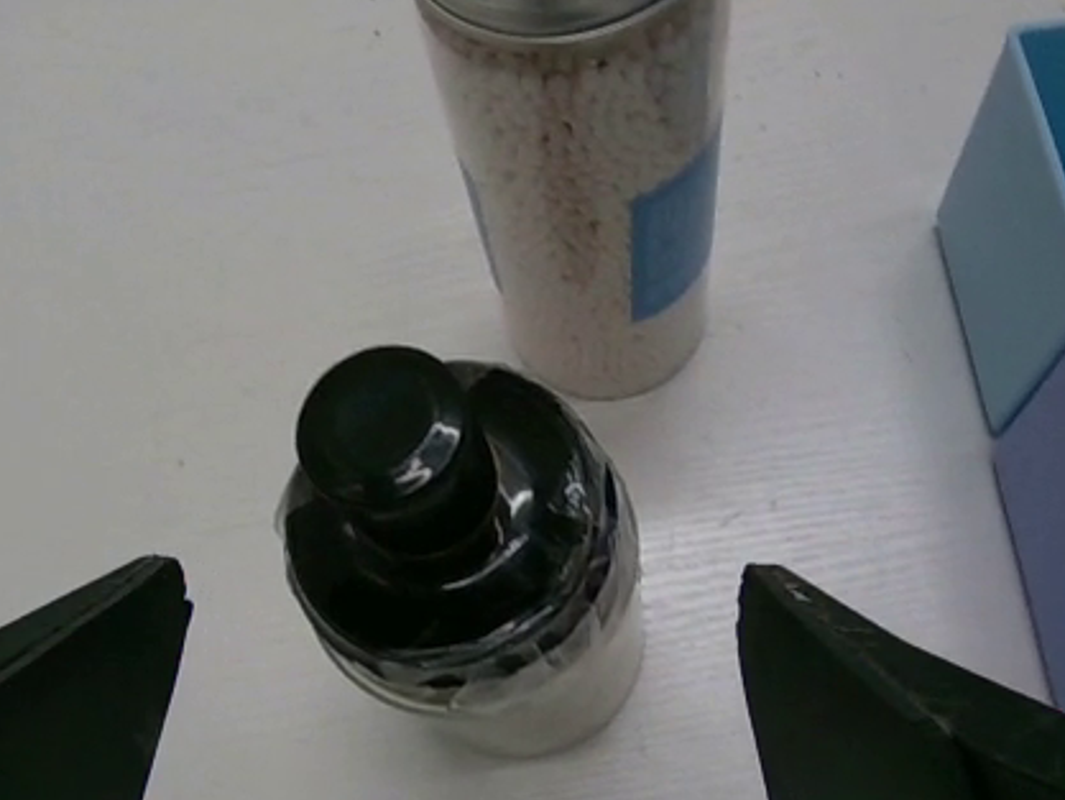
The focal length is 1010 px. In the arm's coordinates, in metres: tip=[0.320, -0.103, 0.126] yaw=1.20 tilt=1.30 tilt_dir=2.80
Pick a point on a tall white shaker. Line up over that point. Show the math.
Tall white shaker: at (573, 129)
Where the gripper would land: (462, 598)
Offset right in the image ≈ 0.020 m
Offset up in the image ≈ 0.086 m
Image right, in the arm's axes = (cos(yaw), sin(yaw)) = (cos(1.20), sin(1.20)) = (0.362, 0.932)
Image up, in the arm's axes = (-sin(yaw), cos(yaw)) = (-0.932, 0.362)
Move = offset right · image right + offset up · image up = 0.020 · (0.362, 0.932) + 0.086 · (-0.932, 0.362) = (-0.073, 0.050) m
Target = tip + move = (0.320, -0.103) + (-0.073, 0.050) = (0.247, -0.053) m
Length of the move = √((-0.073)² + 0.050²) = 0.088 m
Already lined up (within 0.02 m)? 0.088 ≥ 0.02, so no
